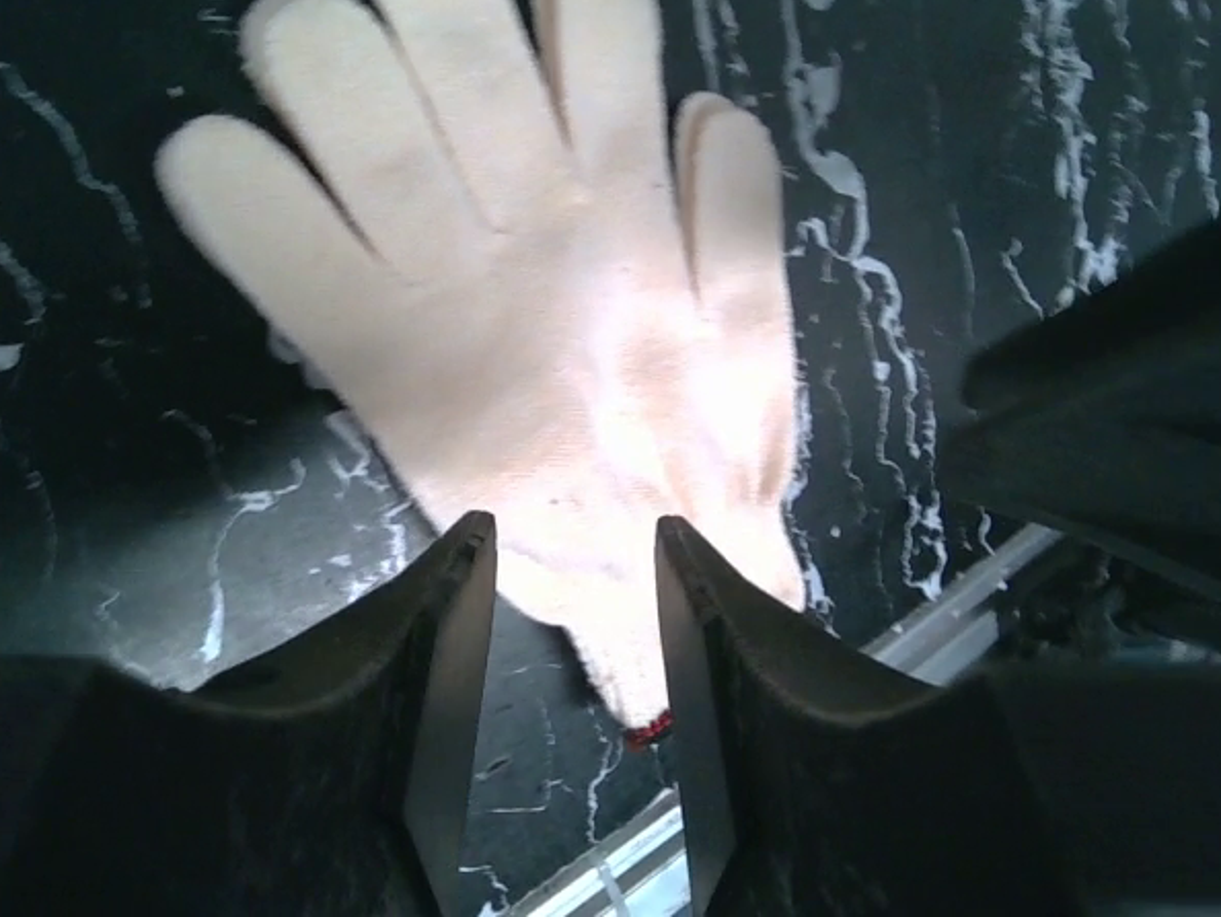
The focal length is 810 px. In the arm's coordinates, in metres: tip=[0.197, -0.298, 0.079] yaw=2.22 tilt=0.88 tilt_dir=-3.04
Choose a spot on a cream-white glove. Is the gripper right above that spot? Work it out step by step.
Cream-white glove: at (564, 356)
Spot straight below the gripper: (457, 479)
Error right in the picture ≈ 0.029 m
Error up in the picture ≈ 0.030 m
Picture right, in the arm's axes = (cos(yaw), sin(yaw)) = (cos(2.22), sin(2.22)) = (-0.605, 0.797)
Picture up, in the arm's axes = (-sin(yaw), cos(yaw)) = (-0.797, -0.605)
Move = error right × picture right + error up × picture up = 0.029 × (-0.605, 0.797) + 0.030 × (-0.797, -0.605) = (-0.041, 0.005) m
New position = tip + move = (0.197, -0.298) + (-0.041, 0.005) = (0.156, -0.293) m
Length of the move = √((-0.041)² + 0.005²) = 0.041 m
Lined up (within 0.02 m)? 0.041 ≥ 0.02, so no
